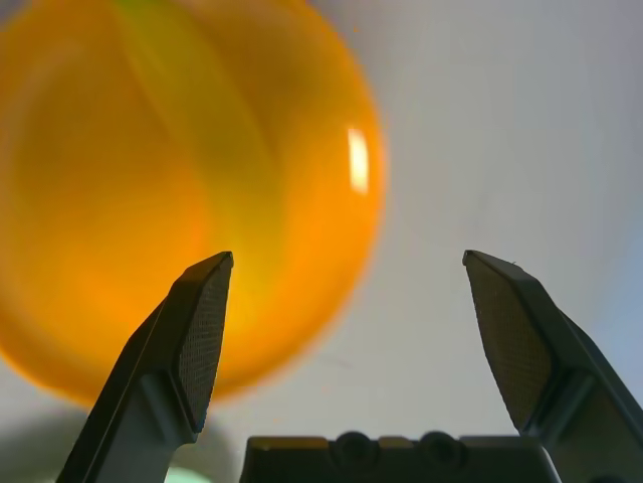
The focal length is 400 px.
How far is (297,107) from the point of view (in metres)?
0.199

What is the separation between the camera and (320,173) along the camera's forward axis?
0.714 feet

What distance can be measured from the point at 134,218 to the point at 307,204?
0.293ft

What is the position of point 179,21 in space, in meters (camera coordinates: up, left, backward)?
(0.089, 0.056, -0.160)

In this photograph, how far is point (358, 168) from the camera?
0.746 feet

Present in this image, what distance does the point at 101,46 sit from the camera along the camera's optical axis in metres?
0.149

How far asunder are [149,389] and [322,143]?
0.527 ft

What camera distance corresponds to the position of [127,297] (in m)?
0.182

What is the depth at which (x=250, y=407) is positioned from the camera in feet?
0.789

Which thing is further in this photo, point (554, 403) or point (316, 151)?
point (316, 151)

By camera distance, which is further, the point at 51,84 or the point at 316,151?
the point at 316,151

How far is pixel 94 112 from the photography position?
0.507ft

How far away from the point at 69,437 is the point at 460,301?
252mm

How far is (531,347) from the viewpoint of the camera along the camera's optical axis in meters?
0.088

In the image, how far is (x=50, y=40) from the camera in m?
0.142

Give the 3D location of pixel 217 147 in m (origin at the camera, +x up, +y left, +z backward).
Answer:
(0.044, 0.046, -0.186)

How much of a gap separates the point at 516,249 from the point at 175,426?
0.280 m

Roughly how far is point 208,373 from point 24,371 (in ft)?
0.399

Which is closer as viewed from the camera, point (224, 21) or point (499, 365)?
point (499, 365)

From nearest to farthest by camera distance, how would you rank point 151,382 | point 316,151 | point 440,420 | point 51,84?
point 151,382
point 51,84
point 316,151
point 440,420

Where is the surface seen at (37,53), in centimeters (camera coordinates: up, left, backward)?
(6.7, 10.0, -14.1)

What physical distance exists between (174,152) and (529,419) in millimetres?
162

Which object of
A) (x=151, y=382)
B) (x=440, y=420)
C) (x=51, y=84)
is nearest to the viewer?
(x=151, y=382)
